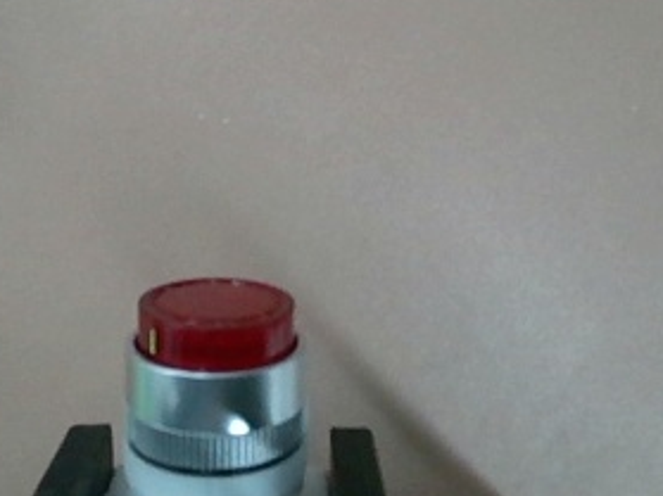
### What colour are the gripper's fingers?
The gripper's fingers are black.

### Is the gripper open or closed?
The gripper is open, with a wide gap between its two dark fingers.

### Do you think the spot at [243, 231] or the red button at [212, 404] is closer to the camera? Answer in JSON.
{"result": "red button at [212, 404]"}

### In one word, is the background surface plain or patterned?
Plain

